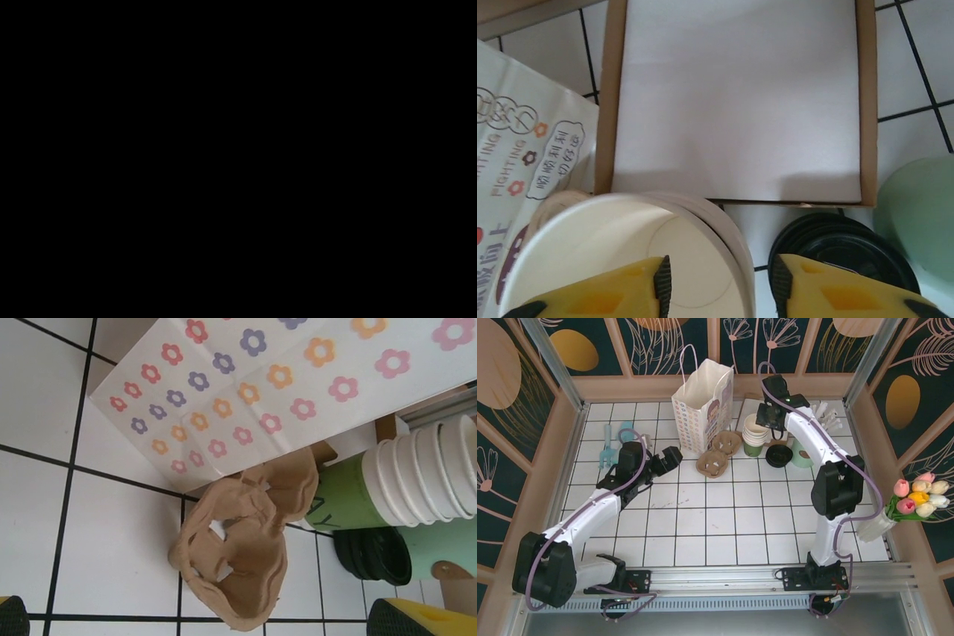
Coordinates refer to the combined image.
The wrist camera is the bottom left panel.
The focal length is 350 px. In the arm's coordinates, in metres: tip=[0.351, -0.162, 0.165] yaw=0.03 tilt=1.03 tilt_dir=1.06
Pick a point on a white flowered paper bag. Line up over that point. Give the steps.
White flowered paper bag: pixel (293, 368)
Spot straight below the gripper: (23, 615)
Gap right in the picture ≈ 0.069 m
Gap up in the picture ≈ 0.120 m
Picture right, in the arm's axes = (cos(yaw), sin(yaw)) = (cos(0.03), sin(0.03)) = (1.000, 0.030)
Picture up, in the arm's axes = (-sin(yaw), cos(yaw)) = (-0.030, 1.000)
Move = gap right × picture right + gap up × picture up = 0.069 × (1.000, 0.030) + 0.120 × (-0.030, 1.000) = (0.065, 0.122) m
New position = tip + move = (0.351, -0.162) + (0.065, 0.122) = (0.416, -0.040) m
Length of the move = √(0.065² + 0.122²) = 0.138 m
Lined up to begin with (within 0.02 m)? 0.138 ≥ 0.02, so no
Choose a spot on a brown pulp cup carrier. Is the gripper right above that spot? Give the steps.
Brown pulp cup carrier: pixel (243, 537)
Spot straight below the gripper: (23, 615)
Gap right in the picture ≈ 0.173 m
Gap up in the picture ≈ 0.069 m
Picture right, in the arm's axes = (cos(yaw), sin(yaw)) = (cos(0.03), sin(0.03)) = (1.000, 0.030)
Picture up, in the arm's axes = (-sin(yaw), cos(yaw)) = (-0.030, 1.000)
Move = gap right × picture right + gap up × picture up = 0.173 × (1.000, 0.030) + 0.069 × (-0.030, 1.000) = (0.171, 0.074) m
New position = tip + move = (0.351, -0.162) + (0.171, 0.074) = (0.522, -0.088) m
Length of the move = √(0.171² + 0.074²) = 0.186 m
Lined up (within 0.02 m)? 0.186 ≥ 0.02, so no
